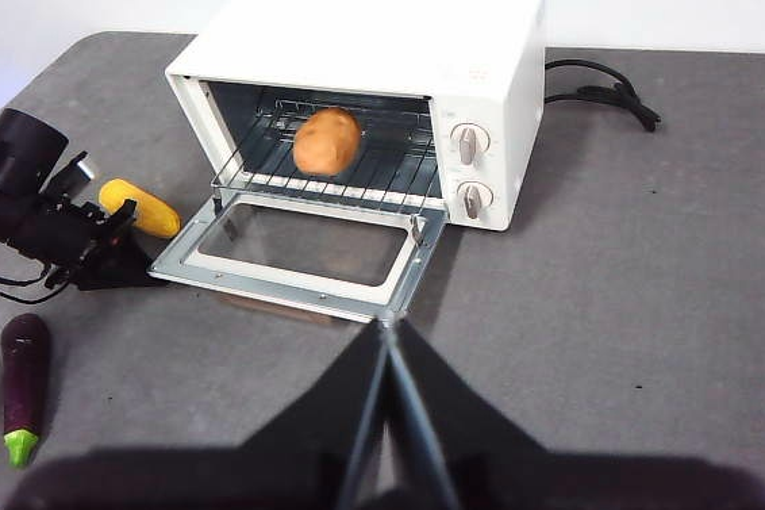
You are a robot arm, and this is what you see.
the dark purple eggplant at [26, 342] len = 15 centimeters.
